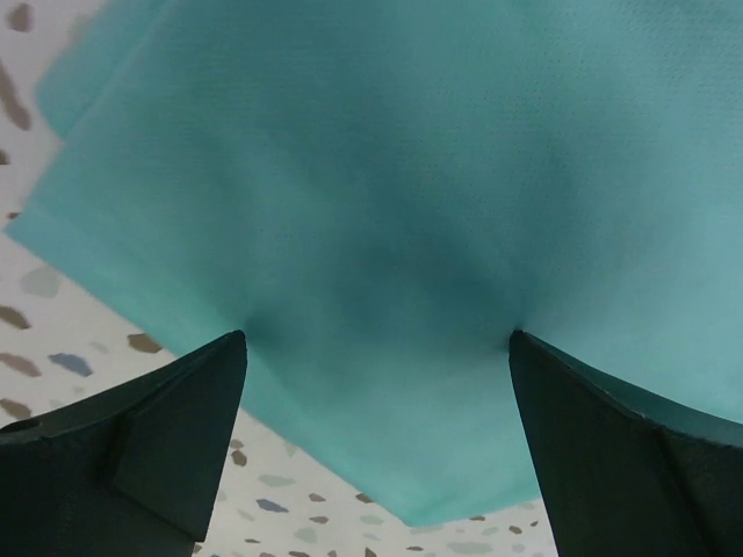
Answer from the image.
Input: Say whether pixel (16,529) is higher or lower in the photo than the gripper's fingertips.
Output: lower
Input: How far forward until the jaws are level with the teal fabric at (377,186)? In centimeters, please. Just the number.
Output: 3.1
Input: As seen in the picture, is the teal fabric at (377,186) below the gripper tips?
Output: no
